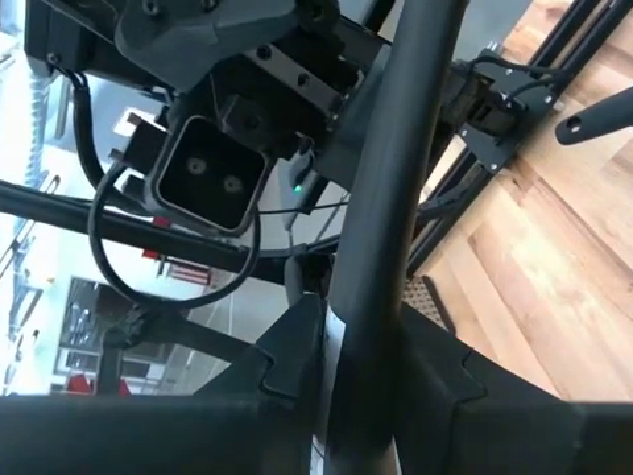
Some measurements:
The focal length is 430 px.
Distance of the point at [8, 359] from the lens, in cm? I'd estimate 422.7 cm.
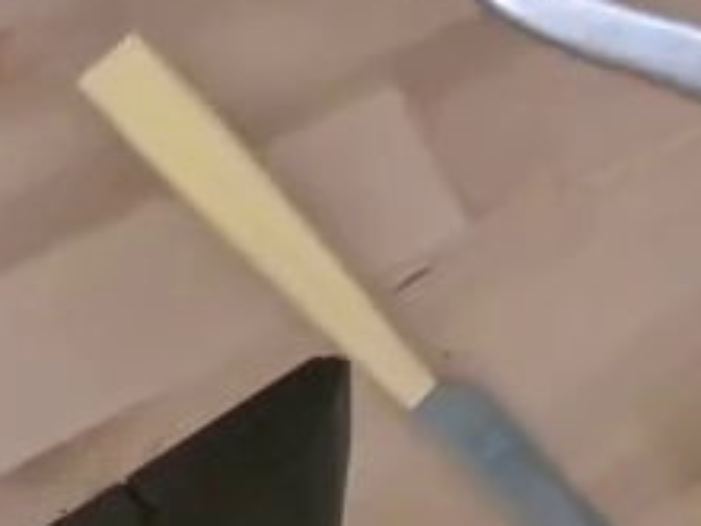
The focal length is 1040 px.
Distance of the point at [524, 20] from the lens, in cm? I'd estimate 25.7 cm.
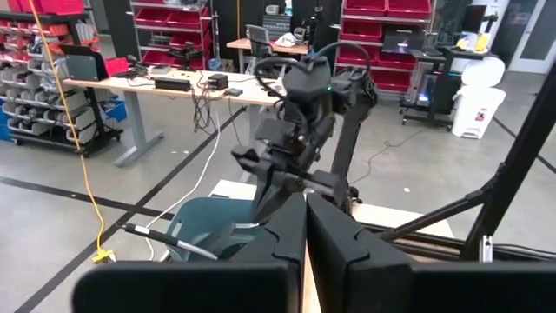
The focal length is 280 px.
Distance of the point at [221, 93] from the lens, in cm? I'd estimate 212.0 cm.
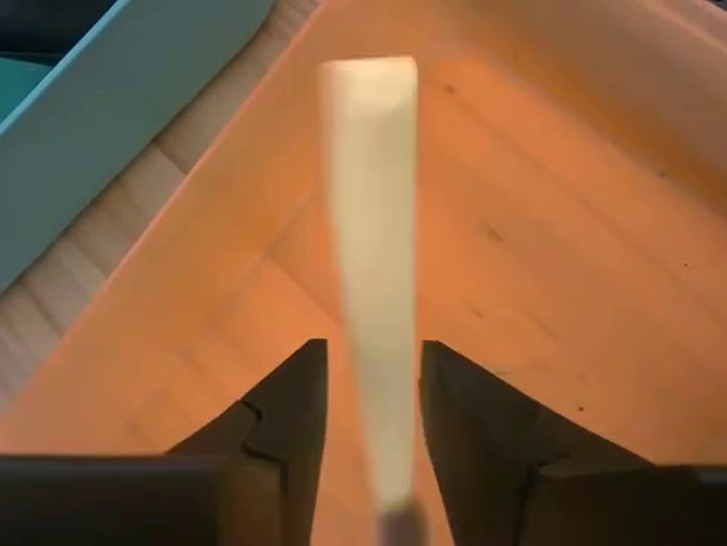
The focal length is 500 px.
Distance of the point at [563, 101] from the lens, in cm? I'd estimate 18.4 cm.
